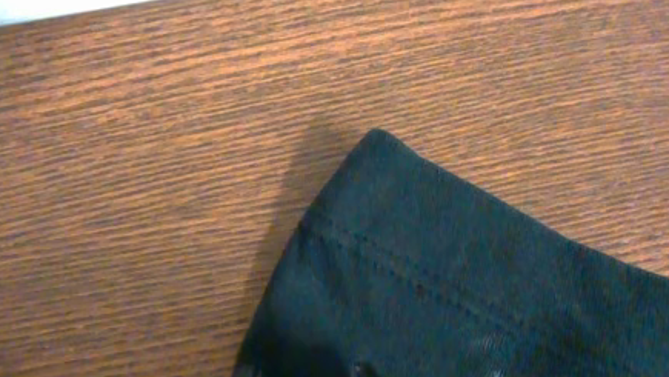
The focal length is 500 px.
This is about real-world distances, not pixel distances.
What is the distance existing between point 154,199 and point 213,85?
3.2 cm

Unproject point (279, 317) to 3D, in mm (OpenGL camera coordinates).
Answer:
(-11, -26, -101)

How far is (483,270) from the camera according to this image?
10.7 centimetres

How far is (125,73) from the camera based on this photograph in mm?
123

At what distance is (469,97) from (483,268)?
0.044 meters

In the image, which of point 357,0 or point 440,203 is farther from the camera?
point 357,0

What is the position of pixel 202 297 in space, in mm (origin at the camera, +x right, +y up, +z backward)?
(-28, -23, -105)

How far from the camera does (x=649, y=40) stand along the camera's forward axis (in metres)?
0.135

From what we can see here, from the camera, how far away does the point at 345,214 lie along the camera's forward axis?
0.108 m

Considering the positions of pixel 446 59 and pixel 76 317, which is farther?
pixel 446 59

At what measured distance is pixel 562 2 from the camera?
5.42 inches

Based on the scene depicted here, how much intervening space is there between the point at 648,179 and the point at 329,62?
0.081 metres

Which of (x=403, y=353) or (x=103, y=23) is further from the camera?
(x=103, y=23)

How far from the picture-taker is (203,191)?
114 mm

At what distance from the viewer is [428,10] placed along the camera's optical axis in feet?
0.441

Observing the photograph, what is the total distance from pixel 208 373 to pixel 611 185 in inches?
3.96

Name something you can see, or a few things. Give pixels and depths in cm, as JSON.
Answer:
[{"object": "dark sleeve cloth", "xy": [495, 320], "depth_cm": 10.3}]

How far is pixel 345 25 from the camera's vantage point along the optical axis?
5.17 inches
